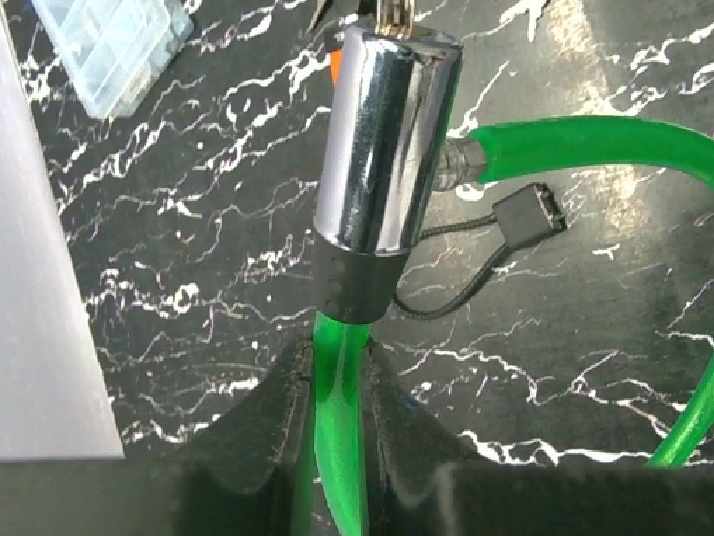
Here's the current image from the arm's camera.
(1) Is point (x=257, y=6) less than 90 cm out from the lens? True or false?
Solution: true
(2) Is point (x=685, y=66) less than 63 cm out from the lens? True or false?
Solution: true
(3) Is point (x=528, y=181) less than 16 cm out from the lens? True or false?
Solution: false
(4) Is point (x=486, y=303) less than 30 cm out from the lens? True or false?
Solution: false
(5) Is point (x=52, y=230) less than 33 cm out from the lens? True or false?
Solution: false
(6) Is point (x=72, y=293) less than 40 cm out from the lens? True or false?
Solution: false
